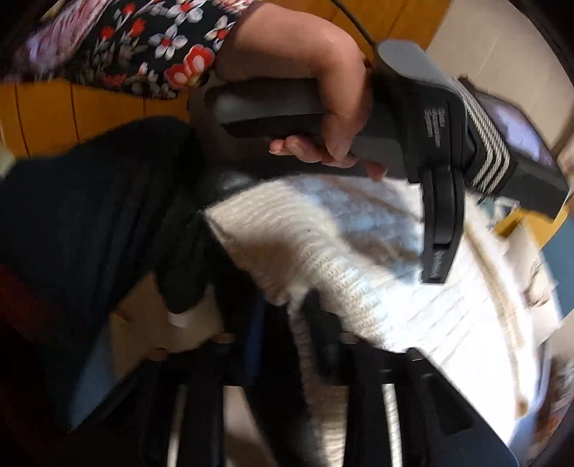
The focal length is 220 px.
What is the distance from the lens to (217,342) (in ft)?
0.252

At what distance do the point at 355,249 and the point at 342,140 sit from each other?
95 mm

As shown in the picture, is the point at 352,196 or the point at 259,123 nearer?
the point at 259,123

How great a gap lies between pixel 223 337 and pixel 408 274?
0.567 feet

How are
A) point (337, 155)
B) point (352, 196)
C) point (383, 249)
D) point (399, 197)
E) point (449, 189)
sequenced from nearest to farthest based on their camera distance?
point (449, 189)
point (337, 155)
point (383, 249)
point (352, 196)
point (399, 197)

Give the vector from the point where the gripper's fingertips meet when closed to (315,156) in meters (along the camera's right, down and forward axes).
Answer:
(0.021, -0.093, 0.012)

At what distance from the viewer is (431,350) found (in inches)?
5.53

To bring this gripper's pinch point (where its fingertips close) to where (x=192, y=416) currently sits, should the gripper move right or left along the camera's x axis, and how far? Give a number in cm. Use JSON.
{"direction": "left", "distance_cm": 2.6}

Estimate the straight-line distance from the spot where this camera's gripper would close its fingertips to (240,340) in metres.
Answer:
0.054

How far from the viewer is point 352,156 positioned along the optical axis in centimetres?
14.1

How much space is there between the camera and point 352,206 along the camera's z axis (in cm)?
21.1

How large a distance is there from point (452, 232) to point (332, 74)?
4.56 inches

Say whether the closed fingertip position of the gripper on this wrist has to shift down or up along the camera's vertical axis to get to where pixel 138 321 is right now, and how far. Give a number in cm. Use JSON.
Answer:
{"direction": "down", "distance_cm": 25.4}

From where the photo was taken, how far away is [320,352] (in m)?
0.073

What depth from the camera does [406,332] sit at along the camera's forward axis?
0.146 m

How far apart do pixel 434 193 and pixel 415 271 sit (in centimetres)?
11.3

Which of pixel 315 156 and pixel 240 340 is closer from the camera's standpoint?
pixel 240 340

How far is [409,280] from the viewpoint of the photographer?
0.177m

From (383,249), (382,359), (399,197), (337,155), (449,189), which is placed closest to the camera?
(382,359)

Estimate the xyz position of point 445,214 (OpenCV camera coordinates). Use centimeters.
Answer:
(9.5, -1.5, 10.4)

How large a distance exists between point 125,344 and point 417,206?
886 millimetres

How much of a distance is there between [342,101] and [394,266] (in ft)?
0.479

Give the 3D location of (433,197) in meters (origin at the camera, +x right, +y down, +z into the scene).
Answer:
(0.084, -0.024, 0.101)

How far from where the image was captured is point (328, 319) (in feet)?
0.288

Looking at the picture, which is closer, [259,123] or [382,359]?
[382,359]

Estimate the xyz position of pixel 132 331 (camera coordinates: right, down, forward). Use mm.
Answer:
(-528, 320, 600)

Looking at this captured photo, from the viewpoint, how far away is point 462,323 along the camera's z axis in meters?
0.168
